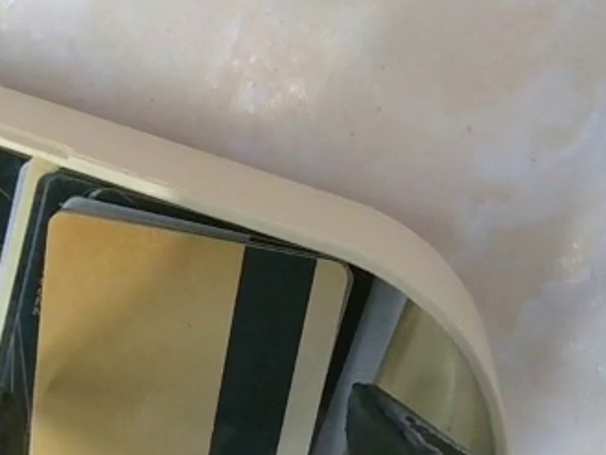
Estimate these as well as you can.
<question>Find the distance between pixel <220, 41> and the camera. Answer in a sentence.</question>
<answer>Pixel <220, 41> sits 6.4 in from the camera.</answer>
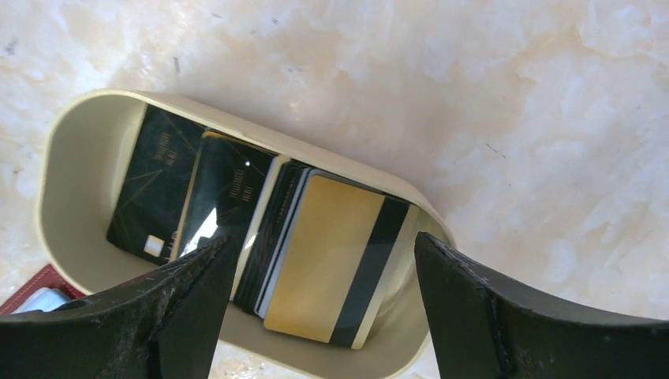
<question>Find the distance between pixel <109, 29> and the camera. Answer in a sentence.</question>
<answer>Pixel <109, 29> sits 6.9 in from the camera.</answer>
